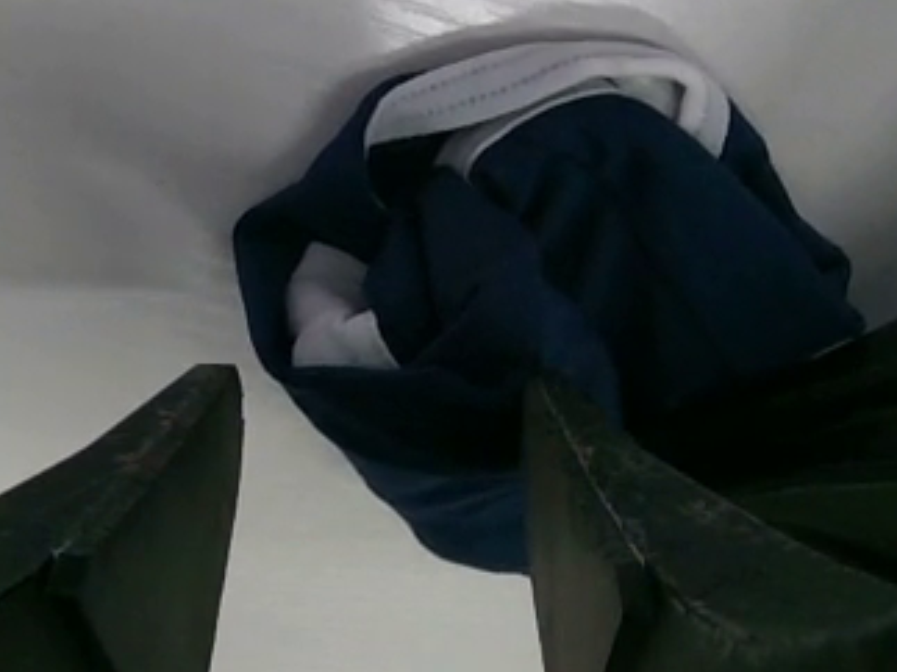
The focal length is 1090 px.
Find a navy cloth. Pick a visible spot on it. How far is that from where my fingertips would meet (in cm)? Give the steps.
Where the fingertips would meet: pixel (376, 386), depth ~ 14.9 cm
Navy cloth: pixel (612, 259), depth ~ 17.0 cm
Forward = object depth - fingertip depth = 17.0 - 14.9 = 2.1 cm
Right of the fingertips ~ 3.6 cm
Down from the fingertips ~ -1.8 cm
Straight-line distance = sqrt(forward**2 + right**2 + down**2) = sqrt(2.1**2 + 3.6**2 + (-1.8)**2) = 4.5 cm
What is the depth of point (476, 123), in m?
0.159
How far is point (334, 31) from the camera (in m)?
0.146
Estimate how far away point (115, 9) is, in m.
0.136
